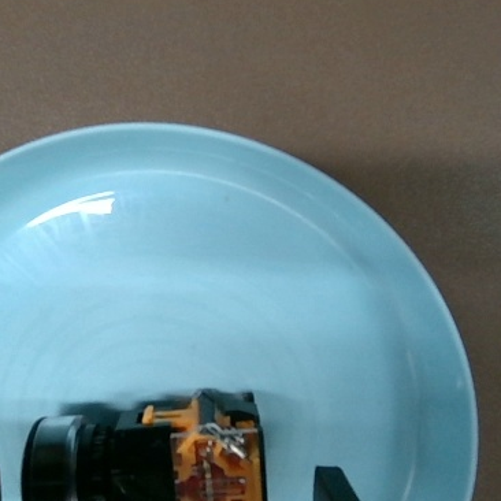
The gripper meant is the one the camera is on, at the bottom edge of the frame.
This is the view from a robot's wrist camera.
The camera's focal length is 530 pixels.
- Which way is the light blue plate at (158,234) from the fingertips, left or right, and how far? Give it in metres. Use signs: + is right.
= +0.001
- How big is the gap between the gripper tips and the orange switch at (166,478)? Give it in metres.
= 0.027
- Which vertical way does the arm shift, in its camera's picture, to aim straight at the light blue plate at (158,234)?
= up
